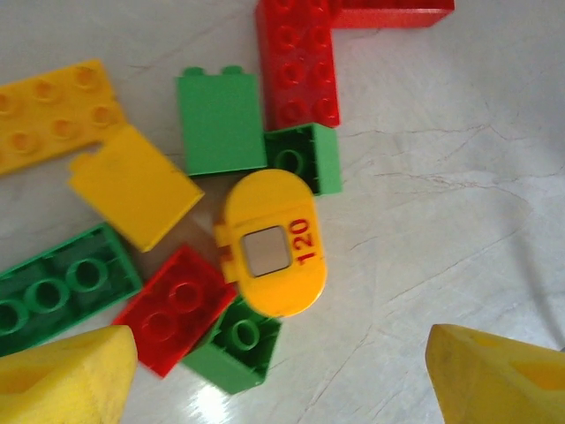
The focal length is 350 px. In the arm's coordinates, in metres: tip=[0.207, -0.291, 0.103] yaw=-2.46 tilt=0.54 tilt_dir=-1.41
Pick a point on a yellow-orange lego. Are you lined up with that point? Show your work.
Yellow-orange lego: at (56, 112)
Going straight down, the gripper lands at: (243, 299)
Gap right in the image ≈ -0.073 m
Gap up in the image ≈ 0.078 m
Image right, in the arm's axes = (cos(yaw), sin(yaw)) = (cos(-2.46), sin(-2.46)) = (-0.777, -0.630)
Image up, in the arm's axes = (-sin(yaw), cos(yaw)) = (0.630, -0.777)
Move = gap right × image right + gap up × image up = -0.073 × (-0.777, -0.630) + 0.078 × (0.630, -0.777) = (0.106, -0.015) m
Goal = tip + move = (0.207, -0.291) + (0.106, -0.015) = (0.313, -0.306) m
Length of the move = √(0.106² + (-0.015)²) = 0.107 m
Lined up (within 0.02 m)? 0.107 ≥ 0.02, so no
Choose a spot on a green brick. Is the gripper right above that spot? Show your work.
Green brick: at (218, 105)
Going straight down, the gripper lands at: (243, 299)
Gap right in the image ≈ -0.010 m
Gap up in the image ≈ 0.079 m
Image right, in the arm's axes = (cos(yaw), sin(yaw)) = (cos(-2.46), sin(-2.46)) = (-0.777, -0.630)
Image up, in the arm's axes = (-sin(yaw), cos(yaw)) = (0.630, -0.777)
Move = gap right × image right + gap up × image up = -0.010 × (-0.777, -0.630) + 0.079 × (0.630, -0.777) = (0.058, -0.055) m
Goal = tip + move = (0.207, -0.291) + (0.058, -0.055) = (0.265, -0.346) m
Length of the move = √(0.058² + (-0.055)²) = 0.080 m
Lined up (within 0.02 m)? 0.080 ≥ 0.02, so no
